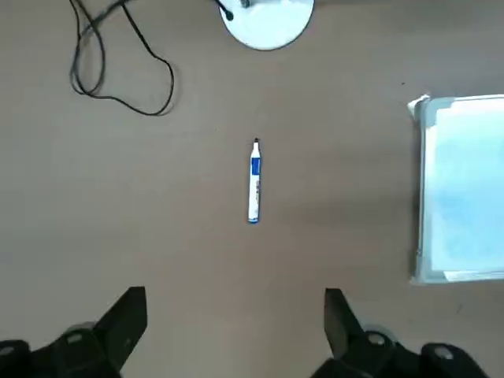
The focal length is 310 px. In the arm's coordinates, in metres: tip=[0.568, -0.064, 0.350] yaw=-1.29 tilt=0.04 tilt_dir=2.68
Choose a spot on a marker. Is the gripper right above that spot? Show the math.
Marker: at (253, 182)
Where the gripper would land: (257, 192)
Error right in the image ≈ -0.005 m
Error up in the image ≈ 0.015 m
Image right, in the arm's axes = (cos(yaw), sin(yaw)) = (cos(-1.29), sin(-1.29)) = (0.277, -0.961)
Image up, in the arm's axes = (-sin(yaw), cos(yaw)) = (0.961, 0.277)
Move = error right × image right + error up × image up = -0.005 × (0.277, -0.961) + 0.015 × (0.961, 0.277) = (0.013, 0.009) m
Goal = tip + move = (0.568, -0.064) + (0.013, 0.009) = (0.581, -0.055) m
Length of the move = √(0.013² + 0.009²) = 0.016 m
Lined up (within 0.02 m)? 0.016 < 0.02, so yes
